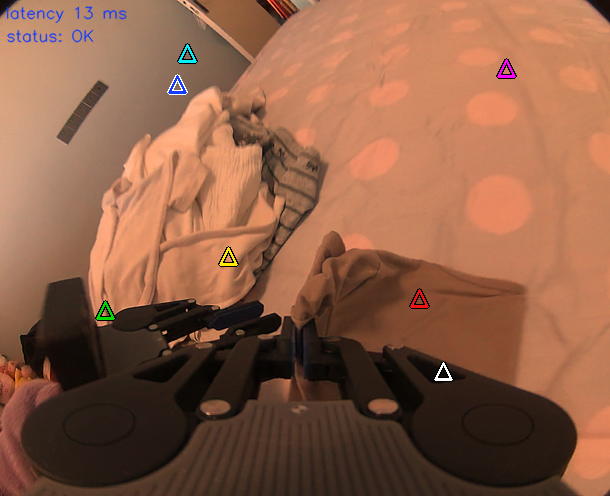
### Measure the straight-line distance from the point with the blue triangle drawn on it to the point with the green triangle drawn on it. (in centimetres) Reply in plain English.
Best guess: 141.1 centimetres.

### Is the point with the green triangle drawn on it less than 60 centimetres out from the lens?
yep

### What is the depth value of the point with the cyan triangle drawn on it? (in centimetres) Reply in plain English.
Estimated at 122.8 centimetres.

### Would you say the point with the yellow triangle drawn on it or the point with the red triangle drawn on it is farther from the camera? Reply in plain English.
The point with the yellow triangle drawn on it, I'd say.

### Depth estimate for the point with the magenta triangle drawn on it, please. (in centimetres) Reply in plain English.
Its depth is about 26.3 centimetres.

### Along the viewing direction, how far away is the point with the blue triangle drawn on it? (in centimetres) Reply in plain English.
Around 125.6 centimetres.

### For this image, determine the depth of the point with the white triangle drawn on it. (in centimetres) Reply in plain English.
Roughly 6.9 centimetres.

